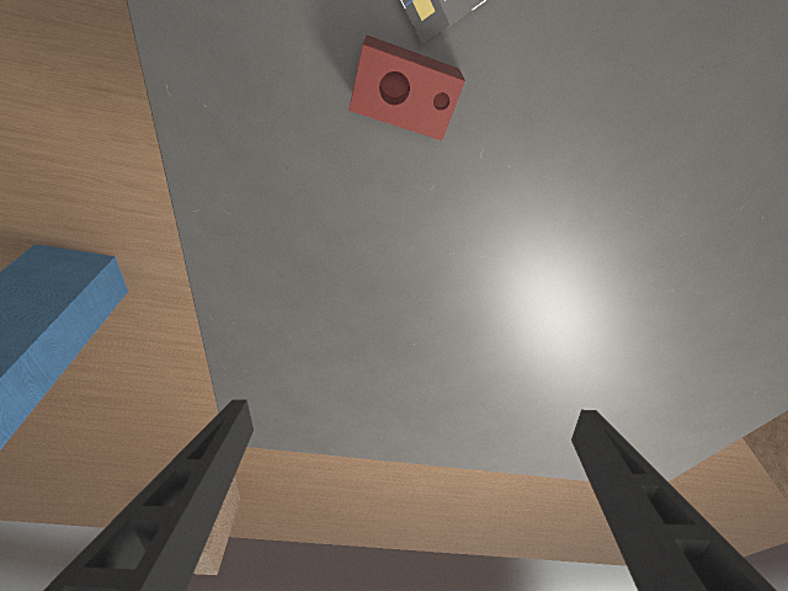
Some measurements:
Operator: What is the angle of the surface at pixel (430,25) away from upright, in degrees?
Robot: 90°
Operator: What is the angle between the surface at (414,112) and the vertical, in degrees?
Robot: 90°
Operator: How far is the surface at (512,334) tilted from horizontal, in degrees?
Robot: 0°
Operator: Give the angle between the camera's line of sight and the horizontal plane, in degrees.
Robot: 48°
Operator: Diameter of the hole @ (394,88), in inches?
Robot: 1 inch
